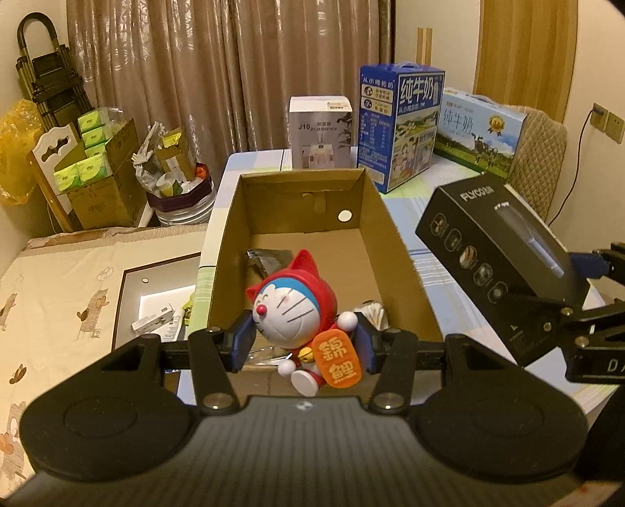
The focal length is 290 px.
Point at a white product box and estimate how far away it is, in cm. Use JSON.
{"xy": [320, 122], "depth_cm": 57.3}
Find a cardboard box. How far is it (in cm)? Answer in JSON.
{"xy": [400, 97], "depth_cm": 49.3}
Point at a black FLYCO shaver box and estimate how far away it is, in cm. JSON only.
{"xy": [495, 247], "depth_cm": 14.1}
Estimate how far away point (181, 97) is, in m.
1.410
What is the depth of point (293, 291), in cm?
13.7
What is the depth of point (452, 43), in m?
0.739
